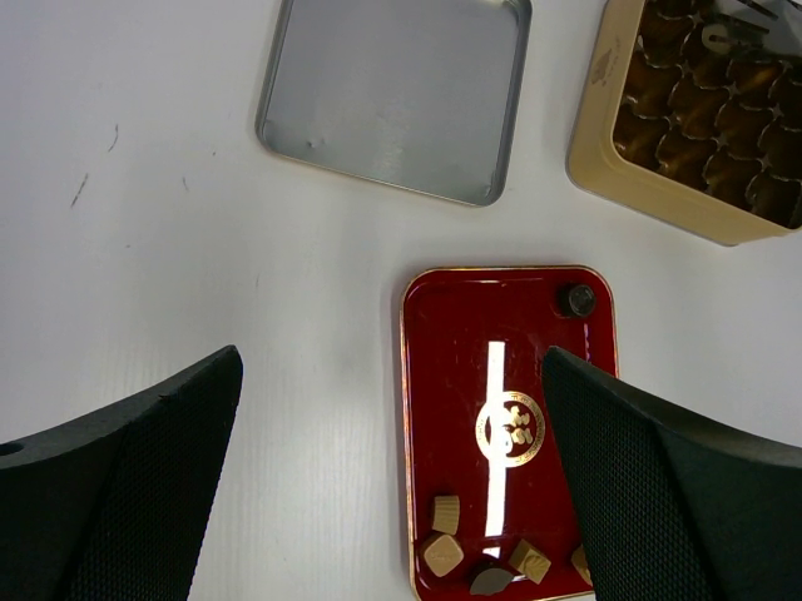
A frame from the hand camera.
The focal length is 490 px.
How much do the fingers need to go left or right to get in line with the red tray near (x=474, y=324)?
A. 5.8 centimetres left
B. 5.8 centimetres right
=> B.
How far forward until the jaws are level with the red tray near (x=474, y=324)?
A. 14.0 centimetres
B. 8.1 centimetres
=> A.
